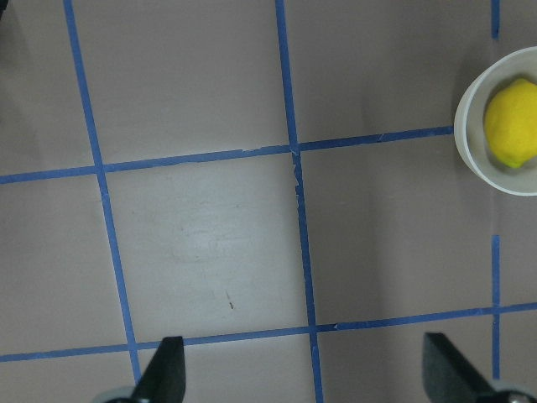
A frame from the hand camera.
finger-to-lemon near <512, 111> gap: 398 mm
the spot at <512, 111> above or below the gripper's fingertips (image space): above
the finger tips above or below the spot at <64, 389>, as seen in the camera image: above
